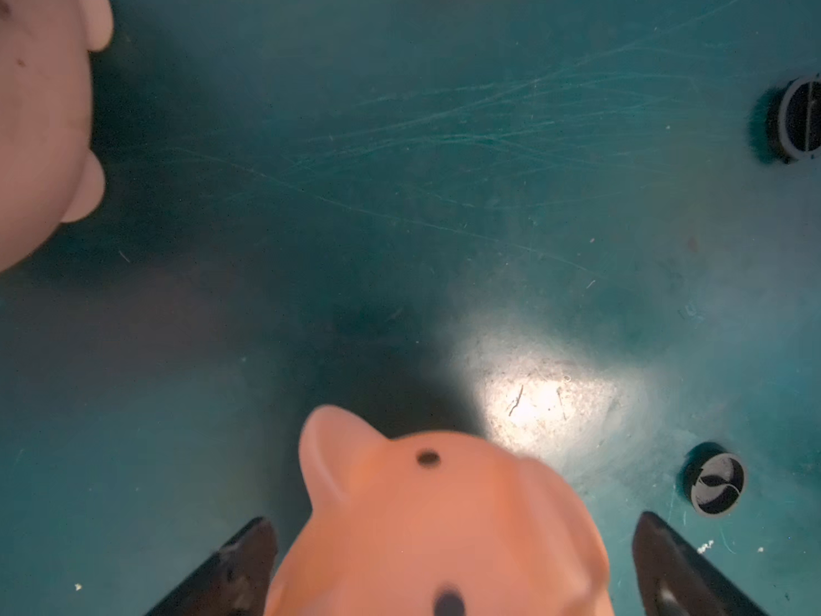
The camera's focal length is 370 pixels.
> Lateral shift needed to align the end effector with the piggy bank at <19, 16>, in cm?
8.8 cm to the left.
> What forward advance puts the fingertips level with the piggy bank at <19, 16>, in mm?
Around 30 mm.
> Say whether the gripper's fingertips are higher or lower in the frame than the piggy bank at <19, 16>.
Lower.
